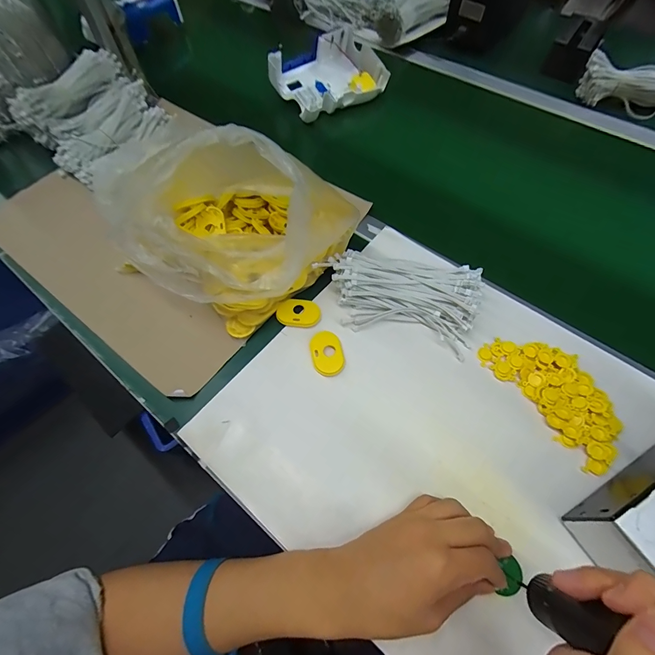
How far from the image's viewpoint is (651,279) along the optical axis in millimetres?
773

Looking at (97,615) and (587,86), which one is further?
(587,86)

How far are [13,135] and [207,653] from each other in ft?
2.797

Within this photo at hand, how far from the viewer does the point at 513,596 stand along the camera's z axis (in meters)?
0.298

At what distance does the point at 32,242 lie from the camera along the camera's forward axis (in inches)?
25.09

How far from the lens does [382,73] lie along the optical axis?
2.144 ft

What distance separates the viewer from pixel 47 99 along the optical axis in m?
0.579

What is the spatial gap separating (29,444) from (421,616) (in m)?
1.277

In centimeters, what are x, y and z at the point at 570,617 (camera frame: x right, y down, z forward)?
(15.7, 18.8, 23.0)

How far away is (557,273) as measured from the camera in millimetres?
862

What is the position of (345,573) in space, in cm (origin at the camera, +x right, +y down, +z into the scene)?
(1.4, 19.0, 27.6)

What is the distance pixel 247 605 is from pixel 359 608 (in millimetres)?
96

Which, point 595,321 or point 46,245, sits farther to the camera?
point 595,321

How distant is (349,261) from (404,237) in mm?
123

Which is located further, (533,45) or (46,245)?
(533,45)

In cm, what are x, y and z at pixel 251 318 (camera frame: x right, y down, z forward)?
(-9.2, -1.0, 43.0)

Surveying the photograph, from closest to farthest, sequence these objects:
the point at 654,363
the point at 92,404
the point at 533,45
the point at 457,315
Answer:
the point at 457,315, the point at 654,363, the point at 533,45, the point at 92,404

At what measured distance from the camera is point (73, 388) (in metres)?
1.068

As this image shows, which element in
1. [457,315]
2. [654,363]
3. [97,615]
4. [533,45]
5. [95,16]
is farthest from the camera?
[533,45]

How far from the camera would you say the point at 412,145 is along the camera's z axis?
757mm

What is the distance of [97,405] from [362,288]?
112.3cm

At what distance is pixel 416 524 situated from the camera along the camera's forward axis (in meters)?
0.291

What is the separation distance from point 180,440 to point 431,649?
0.971ft
